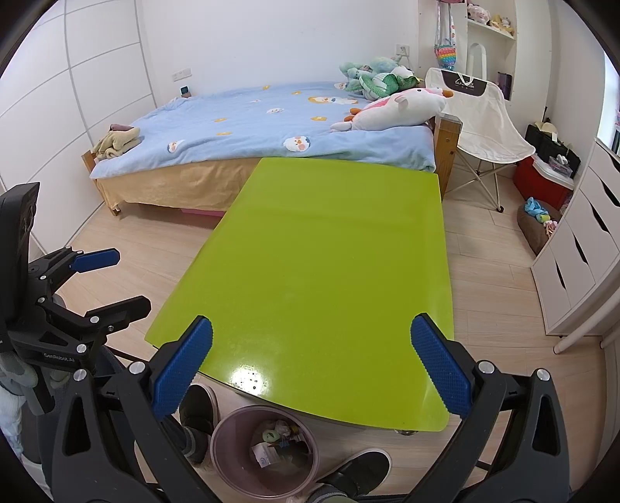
- further back: the point at 366,192 or the point at 486,199: the point at 486,199
- more distant of the point at 352,312 / the point at 254,264: the point at 254,264
- the point at 429,97 depth: 528 mm
- the point at 422,258 or the point at 307,172 in front: the point at 422,258
- the point at 307,172 distance from the point at 486,199: 1142 mm
- spatial distance the point at 254,264 to the point at 352,312: 183 mm
